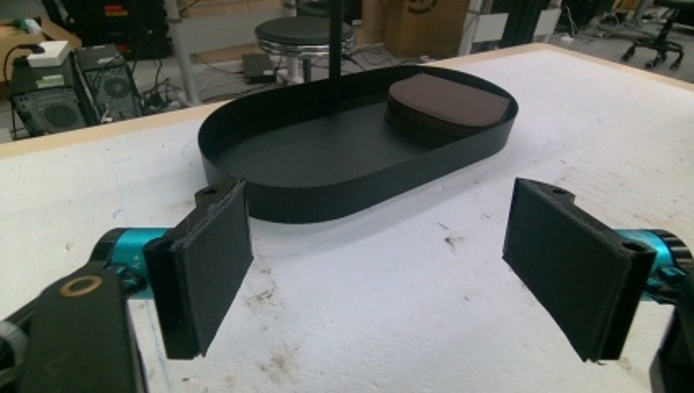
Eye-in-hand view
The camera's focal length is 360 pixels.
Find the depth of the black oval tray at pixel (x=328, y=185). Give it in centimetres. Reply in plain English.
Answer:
Along the camera's viewing axis, the black oval tray at pixel (x=328, y=185) is 22.1 centimetres out.
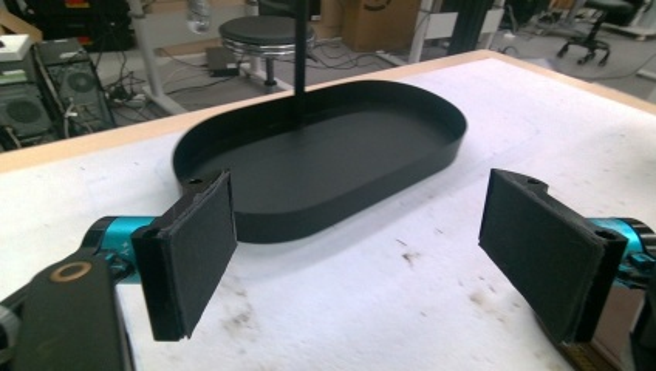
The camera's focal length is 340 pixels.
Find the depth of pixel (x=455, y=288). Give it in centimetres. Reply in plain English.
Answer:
Along the camera's viewing axis, pixel (x=455, y=288) is 22.2 centimetres out.
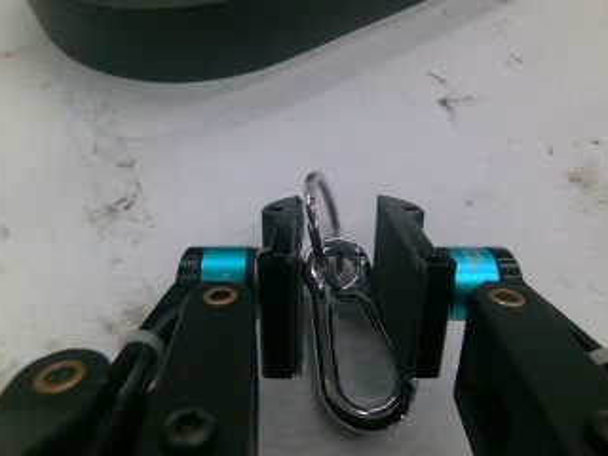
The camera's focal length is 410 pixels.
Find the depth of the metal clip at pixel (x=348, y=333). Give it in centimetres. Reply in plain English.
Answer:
Along the camera's viewing axis, the metal clip at pixel (x=348, y=333) is 9.6 centimetres out.
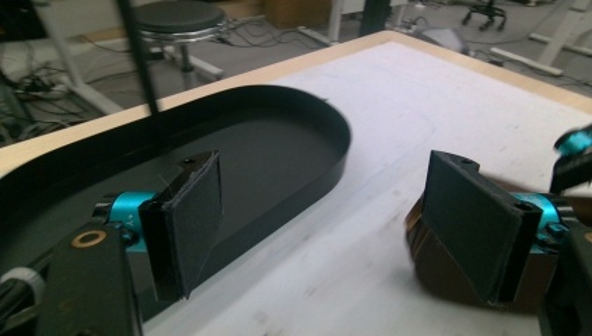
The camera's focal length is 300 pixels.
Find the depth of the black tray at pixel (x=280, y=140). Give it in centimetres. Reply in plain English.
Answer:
Along the camera's viewing axis, the black tray at pixel (x=280, y=140) is 31.1 centimetres out.
